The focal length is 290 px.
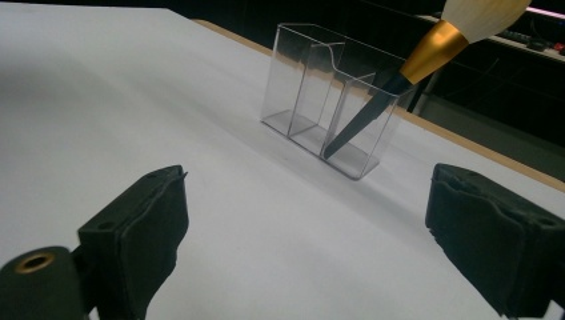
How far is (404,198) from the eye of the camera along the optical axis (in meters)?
0.263

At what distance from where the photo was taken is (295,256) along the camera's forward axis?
18.5 centimetres

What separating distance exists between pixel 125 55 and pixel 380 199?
365 mm

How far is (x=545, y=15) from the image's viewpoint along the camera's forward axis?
1161 mm

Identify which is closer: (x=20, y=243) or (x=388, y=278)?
(x=20, y=243)

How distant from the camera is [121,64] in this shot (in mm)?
357

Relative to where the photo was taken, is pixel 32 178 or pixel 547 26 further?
pixel 547 26

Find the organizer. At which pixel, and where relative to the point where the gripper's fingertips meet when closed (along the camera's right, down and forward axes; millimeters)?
(300,74), offset (8, -87, 149)

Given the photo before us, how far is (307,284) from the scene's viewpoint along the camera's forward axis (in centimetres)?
17.1

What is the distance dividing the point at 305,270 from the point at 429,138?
0.294 metres

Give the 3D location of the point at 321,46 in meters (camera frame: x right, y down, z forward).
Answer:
(0.034, -0.095, 0.239)

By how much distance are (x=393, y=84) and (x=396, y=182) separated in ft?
0.319

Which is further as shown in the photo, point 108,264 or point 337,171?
point 337,171

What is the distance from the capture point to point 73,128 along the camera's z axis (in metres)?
0.239

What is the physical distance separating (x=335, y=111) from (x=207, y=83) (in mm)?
192

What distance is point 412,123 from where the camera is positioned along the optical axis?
0.450m

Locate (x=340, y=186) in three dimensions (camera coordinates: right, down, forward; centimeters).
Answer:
(5.2, 2.2, 25.6)

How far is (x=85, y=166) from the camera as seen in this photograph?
208mm
